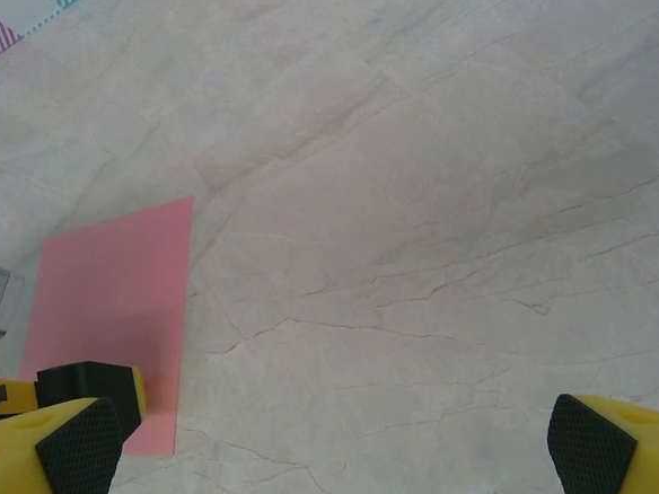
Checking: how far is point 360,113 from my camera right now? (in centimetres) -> Depth: 30 centimetres.
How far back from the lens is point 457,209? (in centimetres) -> Somewhere near 25 centimetres.
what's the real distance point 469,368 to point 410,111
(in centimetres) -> My estimate is 16 centimetres.
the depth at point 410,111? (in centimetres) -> Looks like 28 centimetres.
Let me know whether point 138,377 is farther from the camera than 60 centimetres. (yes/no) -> No.
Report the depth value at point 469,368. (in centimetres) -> The camera is 22 centimetres from point 469,368.
